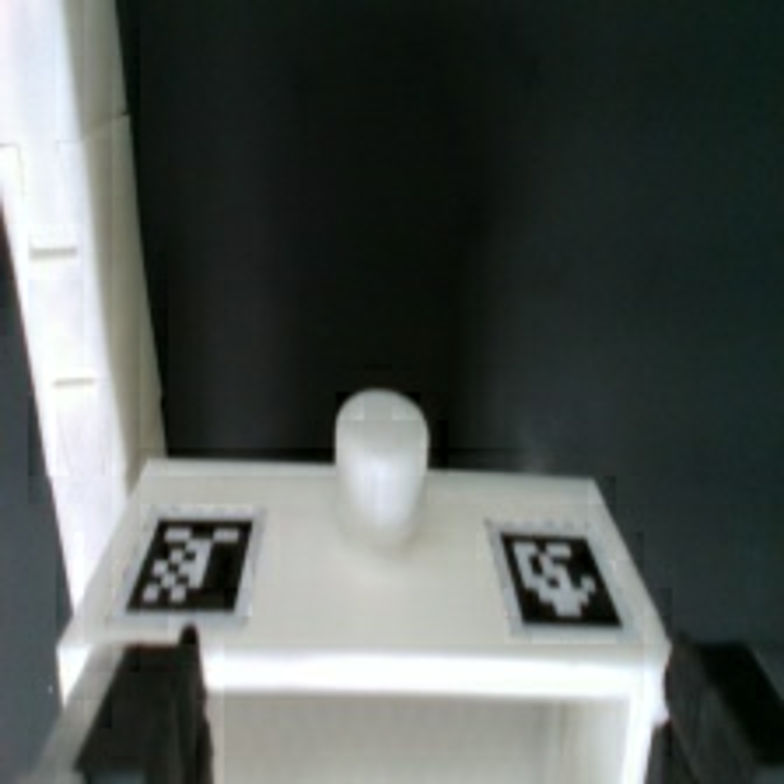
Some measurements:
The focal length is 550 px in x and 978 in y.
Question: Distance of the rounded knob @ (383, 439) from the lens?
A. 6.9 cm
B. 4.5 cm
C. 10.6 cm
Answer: C.

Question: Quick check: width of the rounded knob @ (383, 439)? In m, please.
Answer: 0.017 m

